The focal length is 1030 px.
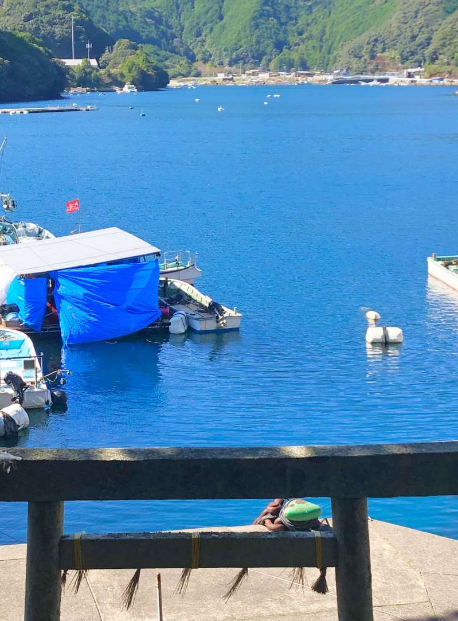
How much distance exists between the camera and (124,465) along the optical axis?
6403 mm

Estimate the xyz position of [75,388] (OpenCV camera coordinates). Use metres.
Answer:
(-5.21, 2.66, 34.65)

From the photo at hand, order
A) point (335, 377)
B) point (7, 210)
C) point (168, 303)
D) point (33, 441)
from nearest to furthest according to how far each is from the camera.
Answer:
point (33, 441) < point (335, 377) < point (168, 303) < point (7, 210)

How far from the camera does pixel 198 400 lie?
109 ft

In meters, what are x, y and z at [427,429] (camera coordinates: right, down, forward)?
(5.57, 3.40, 29.40)

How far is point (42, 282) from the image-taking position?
39.8m

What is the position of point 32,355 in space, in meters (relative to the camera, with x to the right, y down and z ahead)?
(-6.31, 1.47, 32.69)

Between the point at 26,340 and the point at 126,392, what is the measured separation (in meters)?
3.76

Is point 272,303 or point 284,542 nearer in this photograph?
point 284,542

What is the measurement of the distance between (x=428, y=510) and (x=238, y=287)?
25725 mm

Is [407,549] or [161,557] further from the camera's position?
[407,549]

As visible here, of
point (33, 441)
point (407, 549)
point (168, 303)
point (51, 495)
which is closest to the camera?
point (51, 495)

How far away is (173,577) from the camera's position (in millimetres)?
12289

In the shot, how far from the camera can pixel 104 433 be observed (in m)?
29.9

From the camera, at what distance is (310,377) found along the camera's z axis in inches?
1386

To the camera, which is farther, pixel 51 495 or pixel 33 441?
pixel 33 441

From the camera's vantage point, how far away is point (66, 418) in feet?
103

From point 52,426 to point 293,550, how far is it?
24.4 m

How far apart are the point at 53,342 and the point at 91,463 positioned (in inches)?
1370

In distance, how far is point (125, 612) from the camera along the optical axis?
11.5 metres

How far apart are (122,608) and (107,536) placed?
16.4 feet

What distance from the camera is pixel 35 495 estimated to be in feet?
21.5

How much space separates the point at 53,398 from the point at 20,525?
29.8 feet
